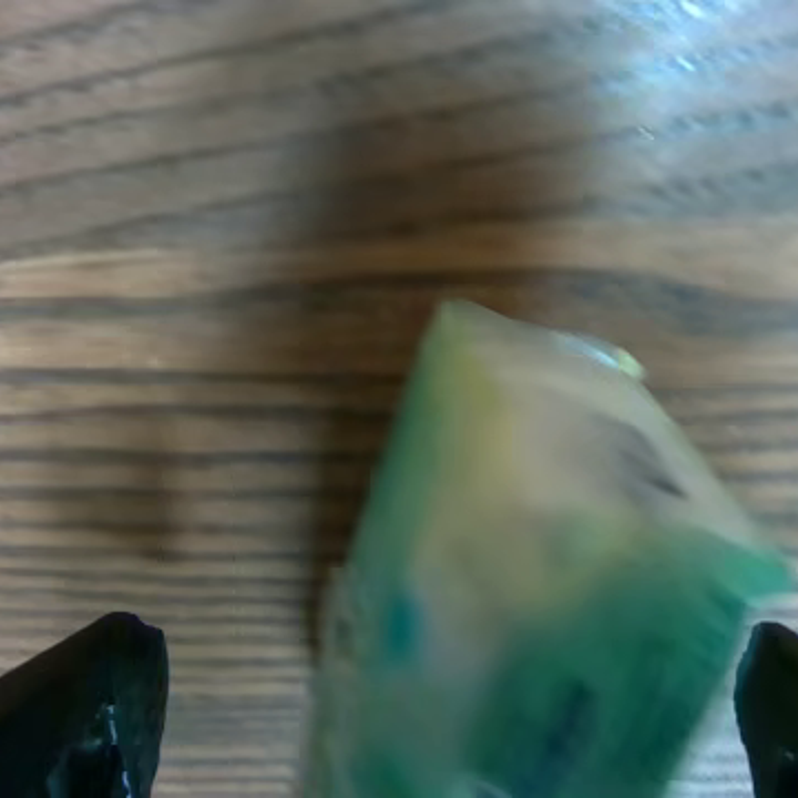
The in-plane displacement between the gripper axis and the pale green packet amounts to 0.009 meters right and 0.041 meters up.
